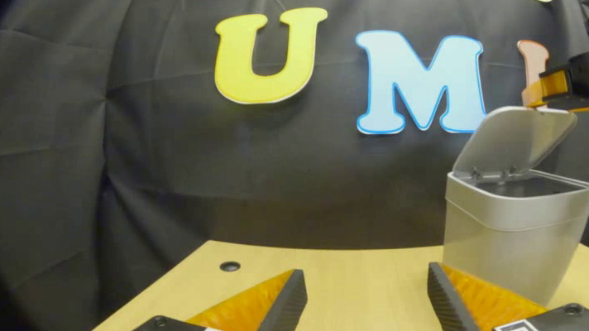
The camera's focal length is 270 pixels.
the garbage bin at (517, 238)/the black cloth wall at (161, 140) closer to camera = The garbage bin.
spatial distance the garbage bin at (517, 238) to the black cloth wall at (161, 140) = 36 inches.
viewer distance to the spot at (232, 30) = 27 inches.
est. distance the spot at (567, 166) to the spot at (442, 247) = 22 inches.
